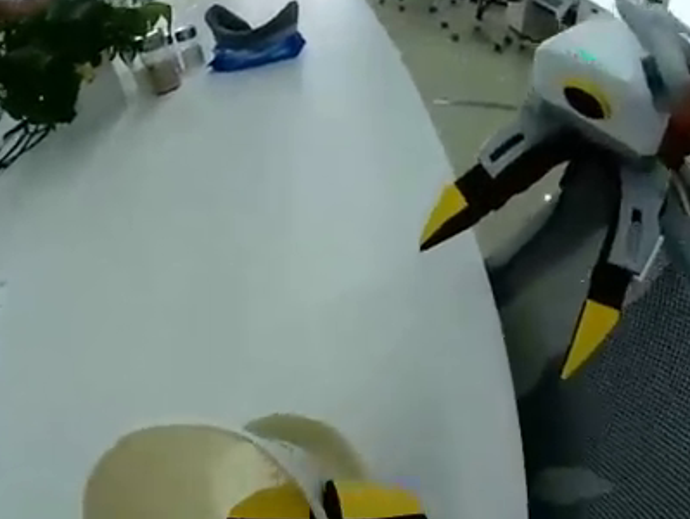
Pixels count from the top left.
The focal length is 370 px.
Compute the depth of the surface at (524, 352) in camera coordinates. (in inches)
Approximately 11.5in
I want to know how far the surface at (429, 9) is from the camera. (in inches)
Approximately 119.5in
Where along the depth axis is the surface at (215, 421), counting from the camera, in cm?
Approximately 25.3cm
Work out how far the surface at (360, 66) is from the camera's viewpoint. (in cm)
Approximately 57.5cm
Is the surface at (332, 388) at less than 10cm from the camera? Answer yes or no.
No
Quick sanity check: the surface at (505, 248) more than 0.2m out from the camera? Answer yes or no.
Yes
